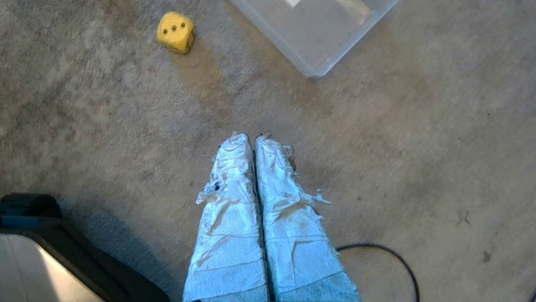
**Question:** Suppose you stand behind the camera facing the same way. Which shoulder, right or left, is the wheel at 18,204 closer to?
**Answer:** left

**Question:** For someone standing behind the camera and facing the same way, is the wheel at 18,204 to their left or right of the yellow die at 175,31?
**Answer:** left

